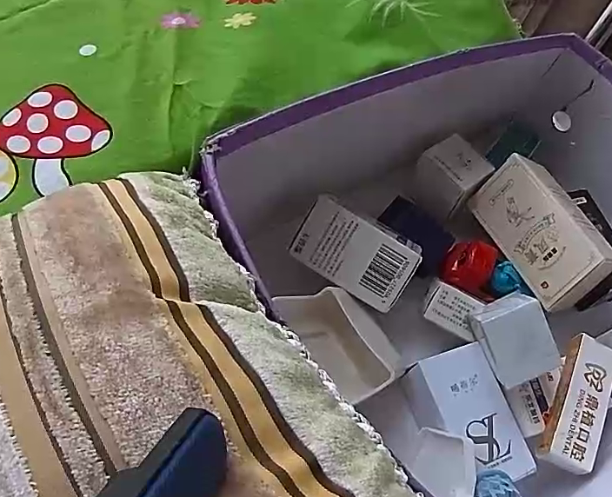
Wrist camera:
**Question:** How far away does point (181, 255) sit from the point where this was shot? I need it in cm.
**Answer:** 16.5

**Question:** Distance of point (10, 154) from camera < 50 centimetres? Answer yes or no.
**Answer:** Yes.

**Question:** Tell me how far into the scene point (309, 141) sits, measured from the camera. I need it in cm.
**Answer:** 28.4

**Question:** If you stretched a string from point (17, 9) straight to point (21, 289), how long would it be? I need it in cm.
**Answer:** 23.8

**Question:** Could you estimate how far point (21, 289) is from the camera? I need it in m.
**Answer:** 0.130

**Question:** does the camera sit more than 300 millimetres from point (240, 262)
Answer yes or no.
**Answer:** No.

